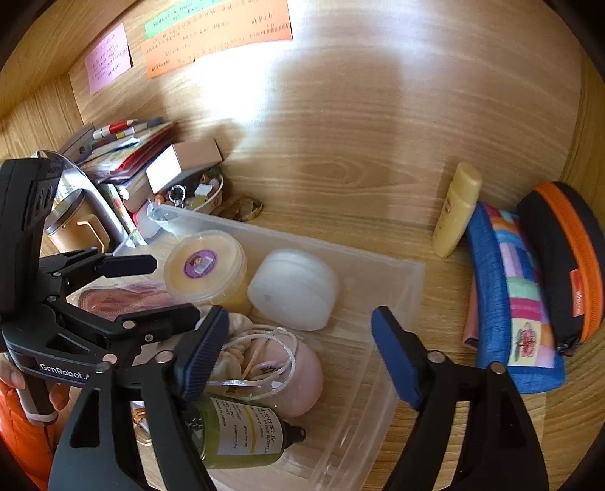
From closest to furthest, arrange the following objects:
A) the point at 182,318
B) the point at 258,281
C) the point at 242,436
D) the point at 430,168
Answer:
the point at 242,436 → the point at 182,318 → the point at 258,281 → the point at 430,168

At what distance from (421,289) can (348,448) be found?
0.415 feet

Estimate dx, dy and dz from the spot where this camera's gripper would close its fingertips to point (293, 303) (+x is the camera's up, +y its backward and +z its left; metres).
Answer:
(0.001, -0.026, 0.004)

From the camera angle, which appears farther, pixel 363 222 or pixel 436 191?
pixel 363 222

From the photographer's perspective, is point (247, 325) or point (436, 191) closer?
point (247, 325)

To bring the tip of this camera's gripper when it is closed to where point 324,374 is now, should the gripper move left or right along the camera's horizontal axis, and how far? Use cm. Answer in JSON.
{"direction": "right", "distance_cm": 1.9}

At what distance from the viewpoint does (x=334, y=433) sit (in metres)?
0.132

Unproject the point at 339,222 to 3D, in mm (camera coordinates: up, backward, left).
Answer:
(35, -285, -51)

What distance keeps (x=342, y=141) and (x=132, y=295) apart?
25.5 centimetres

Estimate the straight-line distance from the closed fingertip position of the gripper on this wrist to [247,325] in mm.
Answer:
37

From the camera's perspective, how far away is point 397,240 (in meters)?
0.256

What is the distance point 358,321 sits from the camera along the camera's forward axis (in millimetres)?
192

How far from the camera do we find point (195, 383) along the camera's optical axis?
0.207ft

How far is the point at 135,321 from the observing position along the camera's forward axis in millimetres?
99

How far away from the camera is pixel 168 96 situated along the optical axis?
0.737 ft

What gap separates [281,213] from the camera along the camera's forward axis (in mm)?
308

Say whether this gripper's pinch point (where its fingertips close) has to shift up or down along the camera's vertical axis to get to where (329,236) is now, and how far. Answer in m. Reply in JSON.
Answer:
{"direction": "up", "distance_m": 0.054}

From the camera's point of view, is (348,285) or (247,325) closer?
(247,325)

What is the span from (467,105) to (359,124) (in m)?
0.116

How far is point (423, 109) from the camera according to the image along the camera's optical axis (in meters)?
0.168

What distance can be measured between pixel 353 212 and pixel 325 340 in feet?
0.536

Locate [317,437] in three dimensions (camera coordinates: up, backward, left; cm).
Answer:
(-13.7, -13.1, -1.4)

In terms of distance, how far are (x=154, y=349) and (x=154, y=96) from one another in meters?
0.322

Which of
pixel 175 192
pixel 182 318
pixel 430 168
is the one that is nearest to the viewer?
pixel 182 318

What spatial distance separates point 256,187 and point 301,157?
0.079 m

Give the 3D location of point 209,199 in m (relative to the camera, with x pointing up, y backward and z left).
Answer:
(0.061, -0.255, 0.104)

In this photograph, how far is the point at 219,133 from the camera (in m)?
0.256
